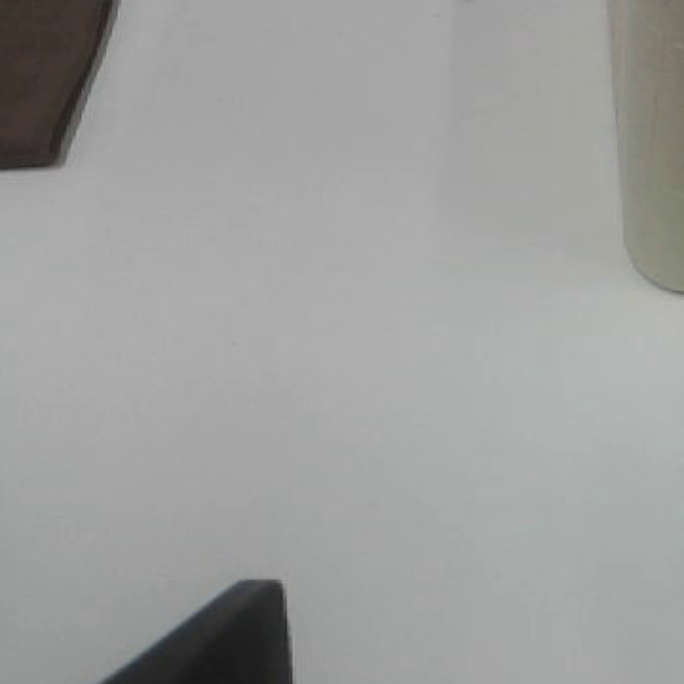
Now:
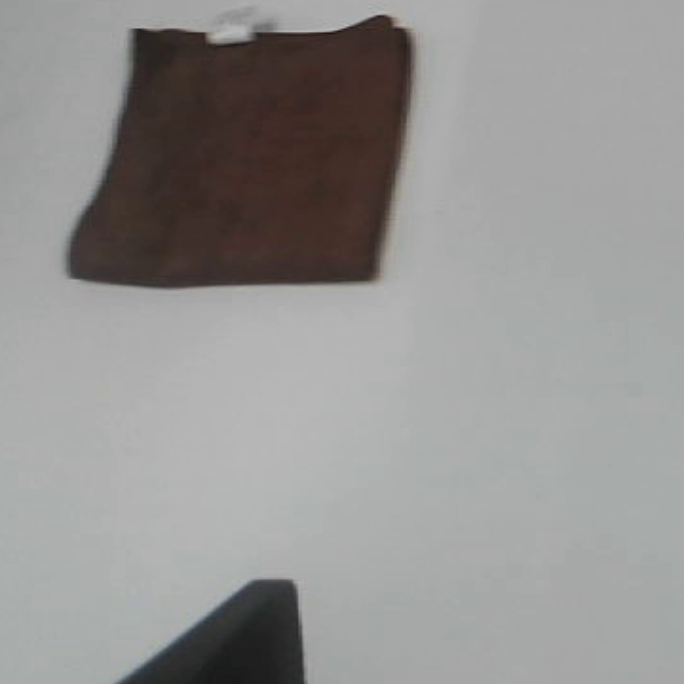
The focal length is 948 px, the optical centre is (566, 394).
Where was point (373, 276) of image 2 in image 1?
[58, 163]
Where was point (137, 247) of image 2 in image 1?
out of view
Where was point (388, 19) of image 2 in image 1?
out of view
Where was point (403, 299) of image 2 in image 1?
[93, 178]
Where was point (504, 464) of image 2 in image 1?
[202, 314]
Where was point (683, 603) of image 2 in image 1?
[391, 418]
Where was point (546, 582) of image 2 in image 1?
[246, 413]
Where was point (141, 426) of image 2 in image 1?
out of view
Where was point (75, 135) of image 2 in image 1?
out of view
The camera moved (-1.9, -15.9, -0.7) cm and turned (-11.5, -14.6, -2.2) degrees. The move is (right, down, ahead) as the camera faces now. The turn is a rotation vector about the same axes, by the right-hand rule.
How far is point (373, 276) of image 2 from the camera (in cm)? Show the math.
Match in image 1: (58, 163)
Lens distortion: small
With the camera's turn undone = (58, 163) rotated by (11.5, 14.6, 2.2) degrees = (326, -33)
Parallax in y = -33 - 276 = -309 px
Pixels from centre = -33 - 394 = -427 px
Depth = (focal length * move down - pixels from centre * move ahead) / parallax = (948 * (-15.9) - (-427) * (-0.7)) / (-309) = (-15073.2 - 298.9) / (-309) = -15372.1 / (-309) = 49.7 cm
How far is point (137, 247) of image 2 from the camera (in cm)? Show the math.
Match in image 1: out of view, so can't triangulate
Depth ≈ 52.7 cm
